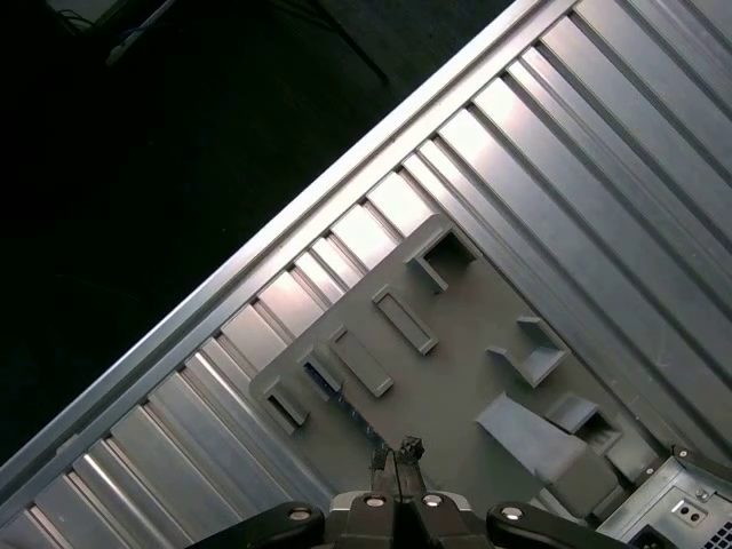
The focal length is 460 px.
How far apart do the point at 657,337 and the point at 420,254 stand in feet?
0.702

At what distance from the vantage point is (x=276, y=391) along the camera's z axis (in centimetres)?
33.2

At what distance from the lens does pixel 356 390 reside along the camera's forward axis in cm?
35.5

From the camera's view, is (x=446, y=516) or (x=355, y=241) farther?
(x=355, y=241)

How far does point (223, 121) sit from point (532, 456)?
1189mm

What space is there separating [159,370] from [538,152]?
1.165ft

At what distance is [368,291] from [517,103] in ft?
0.654

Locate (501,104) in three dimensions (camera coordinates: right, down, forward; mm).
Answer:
(114, -146, 374)

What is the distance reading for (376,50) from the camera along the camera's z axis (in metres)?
1.221

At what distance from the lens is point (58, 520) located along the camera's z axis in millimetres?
354

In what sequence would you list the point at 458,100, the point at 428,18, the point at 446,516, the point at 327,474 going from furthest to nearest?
the point at 428,18 → the point at 458,100 → the point at 327,474 → the point at 446,516

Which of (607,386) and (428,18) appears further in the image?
(428,18)

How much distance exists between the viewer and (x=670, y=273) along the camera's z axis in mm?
368

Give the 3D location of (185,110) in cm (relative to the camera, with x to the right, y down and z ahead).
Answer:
(-47.8, -45.7, 120.7)

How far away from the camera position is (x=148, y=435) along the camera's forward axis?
0.359 m

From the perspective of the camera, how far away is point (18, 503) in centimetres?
35.4

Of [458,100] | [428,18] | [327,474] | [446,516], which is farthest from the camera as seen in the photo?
[428,18]

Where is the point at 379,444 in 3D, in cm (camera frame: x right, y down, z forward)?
(1.2, 12.7, 35.1)

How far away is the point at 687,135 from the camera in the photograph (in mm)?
373

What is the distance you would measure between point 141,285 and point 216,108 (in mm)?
511

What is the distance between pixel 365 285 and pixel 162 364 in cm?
17.4

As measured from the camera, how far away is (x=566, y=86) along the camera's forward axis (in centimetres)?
37.6
